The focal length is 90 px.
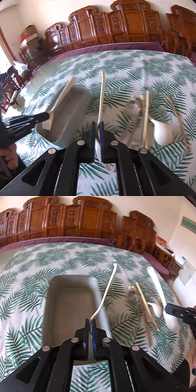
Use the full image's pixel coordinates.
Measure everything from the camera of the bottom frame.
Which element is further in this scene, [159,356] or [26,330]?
[159,356]

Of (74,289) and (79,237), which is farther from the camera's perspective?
(79,237)

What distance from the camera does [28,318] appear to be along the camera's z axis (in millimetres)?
179

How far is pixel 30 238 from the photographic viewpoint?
83.4 centimetres

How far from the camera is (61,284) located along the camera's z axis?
0.246 metres

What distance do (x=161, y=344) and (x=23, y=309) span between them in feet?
1.409

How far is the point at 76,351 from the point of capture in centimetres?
6.6

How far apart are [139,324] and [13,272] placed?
0.520m

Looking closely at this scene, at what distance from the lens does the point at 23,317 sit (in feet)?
0.576

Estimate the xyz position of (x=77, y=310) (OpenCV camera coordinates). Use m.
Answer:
(-0.053, 0.042, 0.231)

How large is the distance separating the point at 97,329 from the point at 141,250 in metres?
0.930

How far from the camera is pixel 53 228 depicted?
34.06 inches

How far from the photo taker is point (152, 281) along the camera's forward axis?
1.454 feet

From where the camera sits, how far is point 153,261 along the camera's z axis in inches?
40.26

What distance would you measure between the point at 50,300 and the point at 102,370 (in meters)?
0.199

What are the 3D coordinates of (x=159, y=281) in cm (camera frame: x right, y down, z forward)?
(38.2, -8.0, 47.9)

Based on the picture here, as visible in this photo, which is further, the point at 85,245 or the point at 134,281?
the point at 85,245
